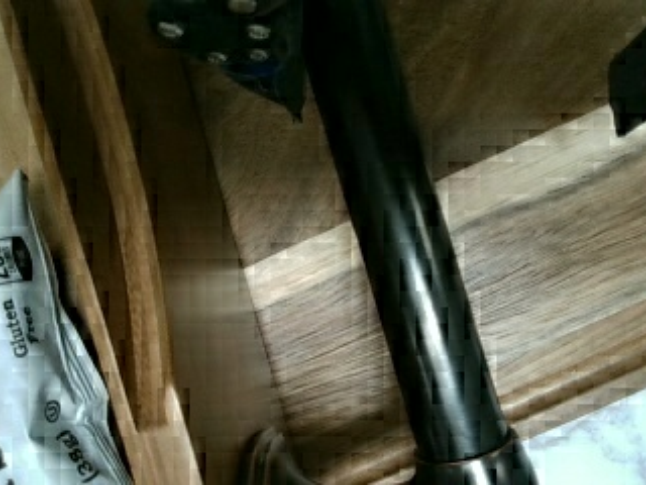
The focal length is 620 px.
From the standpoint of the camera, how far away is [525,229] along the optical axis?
20.6cm

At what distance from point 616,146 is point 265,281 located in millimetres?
125

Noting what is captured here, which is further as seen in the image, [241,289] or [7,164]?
[7,164]

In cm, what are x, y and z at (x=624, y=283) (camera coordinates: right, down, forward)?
(10.0, 1.4, 20.5)

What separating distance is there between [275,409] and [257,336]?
24mm

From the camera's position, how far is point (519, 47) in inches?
8.07

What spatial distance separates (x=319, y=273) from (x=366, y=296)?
1.7cm

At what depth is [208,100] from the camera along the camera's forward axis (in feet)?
0.689

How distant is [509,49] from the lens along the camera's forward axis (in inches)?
8.07

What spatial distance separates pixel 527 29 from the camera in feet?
0.671

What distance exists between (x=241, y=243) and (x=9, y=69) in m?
0.101

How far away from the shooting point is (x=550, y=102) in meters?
0.205

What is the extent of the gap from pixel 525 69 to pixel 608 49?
0.028 metres

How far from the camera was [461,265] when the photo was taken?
0.207m

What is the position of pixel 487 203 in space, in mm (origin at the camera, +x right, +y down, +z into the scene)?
(55, -13, 206)

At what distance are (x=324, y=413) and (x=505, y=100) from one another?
0.398 ft

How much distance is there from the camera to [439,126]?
0.678ft

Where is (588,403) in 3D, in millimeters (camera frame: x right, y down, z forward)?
(88, 53, 205)

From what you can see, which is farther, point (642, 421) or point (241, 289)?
point (642, 421)

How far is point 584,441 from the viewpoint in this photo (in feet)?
0.725
